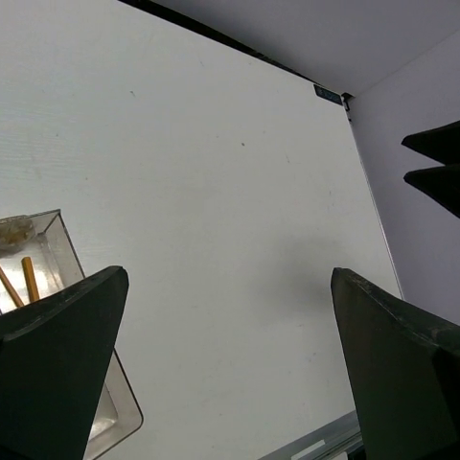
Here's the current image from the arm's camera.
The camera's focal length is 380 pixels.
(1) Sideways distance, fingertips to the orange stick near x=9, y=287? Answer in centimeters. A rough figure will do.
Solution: left by 23
